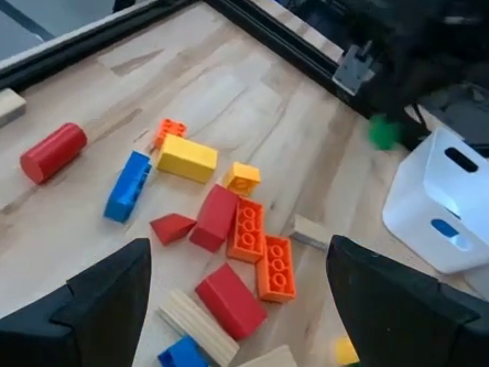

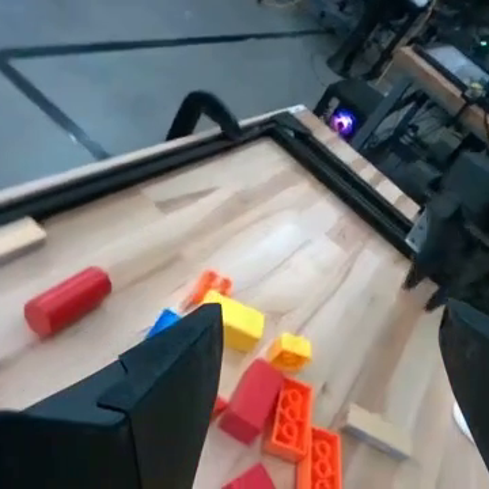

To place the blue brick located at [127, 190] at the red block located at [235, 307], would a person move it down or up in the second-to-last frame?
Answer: down
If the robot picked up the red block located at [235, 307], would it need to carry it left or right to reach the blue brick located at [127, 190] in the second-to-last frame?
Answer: left
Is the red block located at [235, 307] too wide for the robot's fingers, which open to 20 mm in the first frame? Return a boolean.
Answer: True
